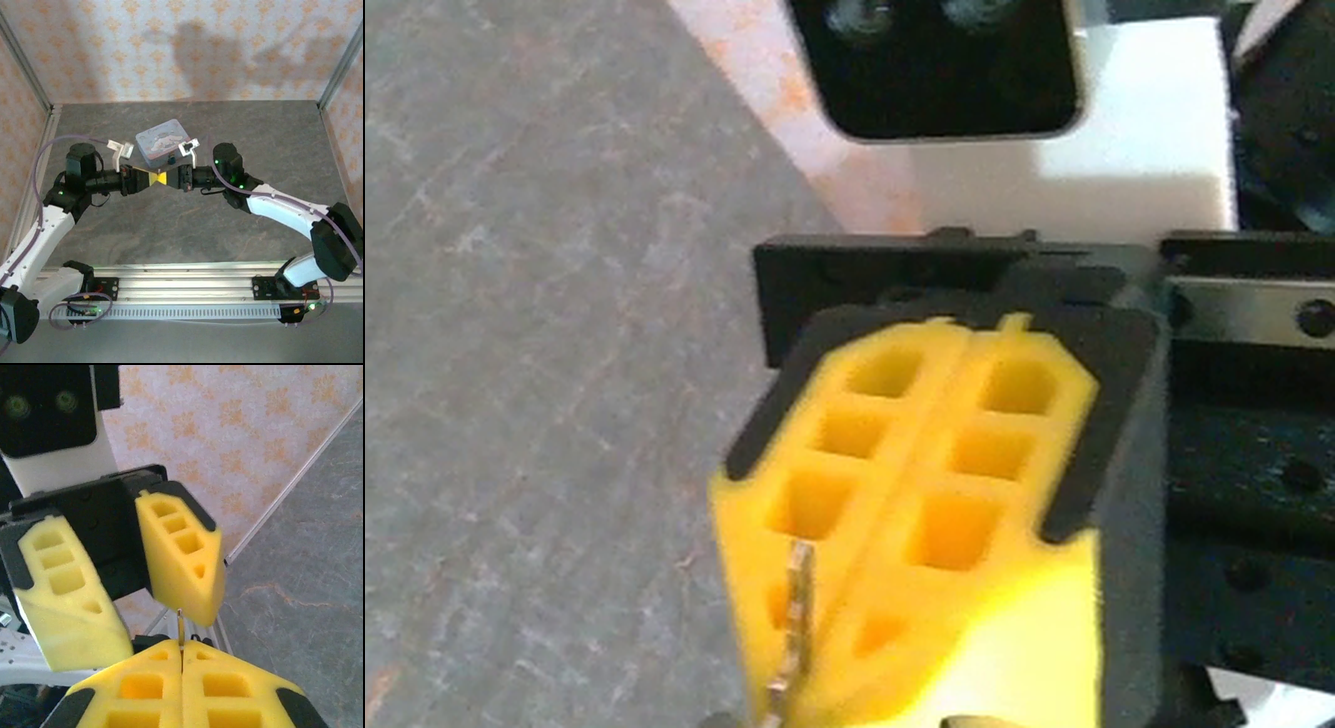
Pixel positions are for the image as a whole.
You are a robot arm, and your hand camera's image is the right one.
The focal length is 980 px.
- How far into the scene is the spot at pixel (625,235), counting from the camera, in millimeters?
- 572 millimeters
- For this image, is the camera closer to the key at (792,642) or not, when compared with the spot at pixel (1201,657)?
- yes
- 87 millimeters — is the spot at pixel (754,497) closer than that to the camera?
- no
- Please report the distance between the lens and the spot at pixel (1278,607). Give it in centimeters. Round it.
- 15 centimeters
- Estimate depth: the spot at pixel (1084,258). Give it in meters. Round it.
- 0.15 meters
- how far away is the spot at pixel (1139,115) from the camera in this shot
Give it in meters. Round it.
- 0.15 meters
